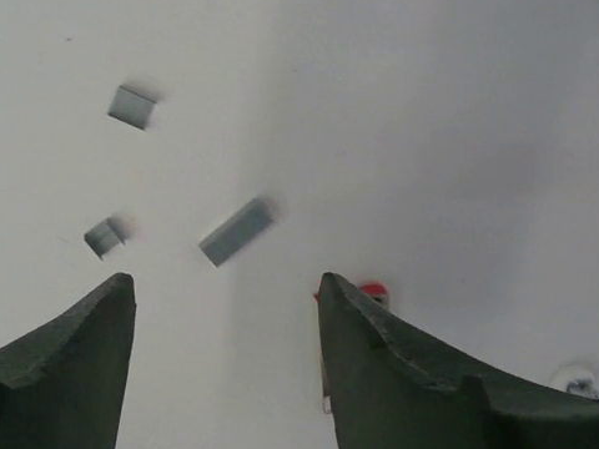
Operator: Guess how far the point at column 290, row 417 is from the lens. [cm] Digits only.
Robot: 29.2
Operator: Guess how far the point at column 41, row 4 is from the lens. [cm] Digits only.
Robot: 19.2
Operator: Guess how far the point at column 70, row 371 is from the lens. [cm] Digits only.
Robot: 8.5
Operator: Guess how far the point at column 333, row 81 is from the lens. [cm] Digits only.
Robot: 24.1
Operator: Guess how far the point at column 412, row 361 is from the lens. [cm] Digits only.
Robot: 9.0
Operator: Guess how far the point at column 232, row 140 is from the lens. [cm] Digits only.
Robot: 23.4
